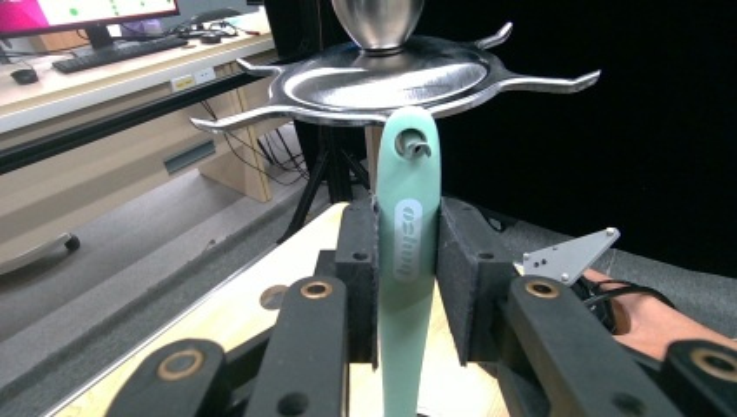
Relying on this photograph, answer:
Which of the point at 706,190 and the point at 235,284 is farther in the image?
the point at 706,190

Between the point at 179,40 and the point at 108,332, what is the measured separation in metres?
1.164

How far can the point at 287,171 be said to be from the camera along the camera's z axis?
2.124 meters

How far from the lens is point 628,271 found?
1253 mm

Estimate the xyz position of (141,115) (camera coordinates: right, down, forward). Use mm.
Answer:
(-626, -258, 1033)

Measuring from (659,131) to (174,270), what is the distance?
174.2cm

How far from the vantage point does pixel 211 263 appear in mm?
1554

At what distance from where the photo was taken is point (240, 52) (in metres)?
1.511

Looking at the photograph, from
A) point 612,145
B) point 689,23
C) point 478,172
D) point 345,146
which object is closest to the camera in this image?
point 689,23

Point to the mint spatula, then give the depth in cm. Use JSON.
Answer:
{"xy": [405, 261], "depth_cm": 11.5}

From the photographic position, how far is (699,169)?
1.039 meters

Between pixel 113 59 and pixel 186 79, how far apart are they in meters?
0.277

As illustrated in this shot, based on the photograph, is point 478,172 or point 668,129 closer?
point 668,129

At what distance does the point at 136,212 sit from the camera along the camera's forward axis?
1887mm

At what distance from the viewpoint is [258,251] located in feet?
5.266

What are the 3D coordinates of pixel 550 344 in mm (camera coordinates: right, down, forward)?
(27, 21, 57)

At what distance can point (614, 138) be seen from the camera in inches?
44.33

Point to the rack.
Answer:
[391, 82]

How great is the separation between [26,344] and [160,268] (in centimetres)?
46.3
